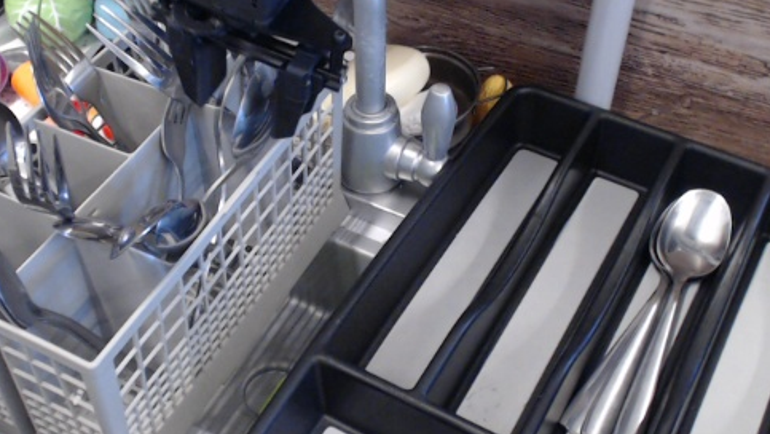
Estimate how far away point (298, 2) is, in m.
0.450
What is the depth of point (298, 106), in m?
0.460
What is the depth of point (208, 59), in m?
0.485
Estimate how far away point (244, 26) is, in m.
0.438
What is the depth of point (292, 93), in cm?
45.5
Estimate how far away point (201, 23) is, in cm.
46.1
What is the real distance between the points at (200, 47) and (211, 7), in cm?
3.3
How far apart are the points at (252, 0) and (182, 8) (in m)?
0.048
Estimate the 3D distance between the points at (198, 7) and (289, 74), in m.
0.057
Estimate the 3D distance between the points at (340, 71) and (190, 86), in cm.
8.3
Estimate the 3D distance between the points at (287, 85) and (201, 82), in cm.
5.9
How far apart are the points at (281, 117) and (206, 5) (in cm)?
6.4
